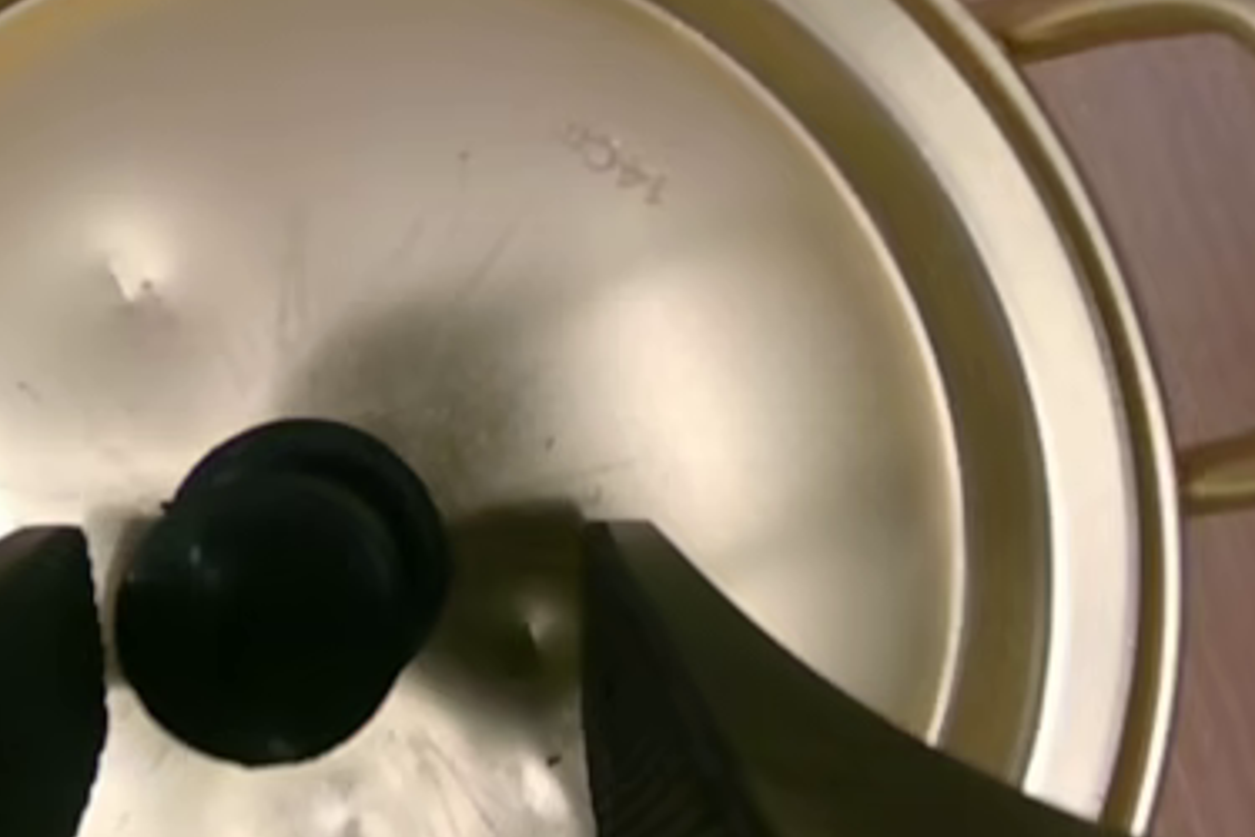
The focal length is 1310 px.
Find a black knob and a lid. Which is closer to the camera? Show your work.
Black knob: at (289, 580), depth ~ 10.3 cm
Lid: at (399, 82), depth ~ 13.8 cm
Compare the depths: 10.3 < 13.8
Closer to the camera: black knob
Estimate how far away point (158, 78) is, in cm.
14.0
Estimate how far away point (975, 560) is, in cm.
13.4
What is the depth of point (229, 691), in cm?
10.3
